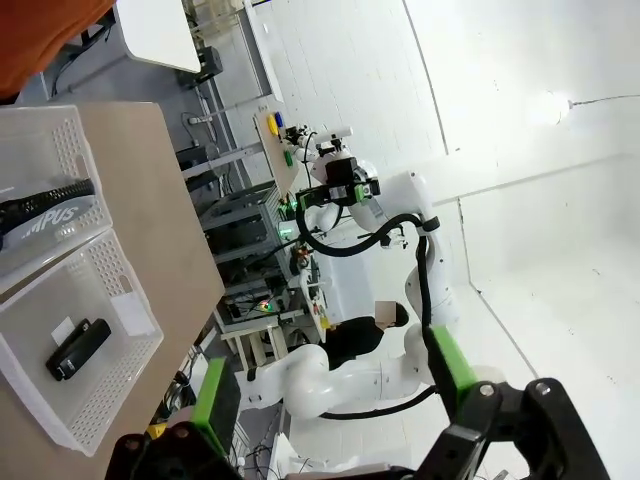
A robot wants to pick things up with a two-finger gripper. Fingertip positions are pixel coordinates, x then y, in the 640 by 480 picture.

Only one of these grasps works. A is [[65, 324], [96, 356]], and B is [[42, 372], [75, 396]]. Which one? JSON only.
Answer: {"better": "A", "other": "slips"}

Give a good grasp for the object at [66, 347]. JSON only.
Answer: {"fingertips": [[61, 327], [91, 366]]}

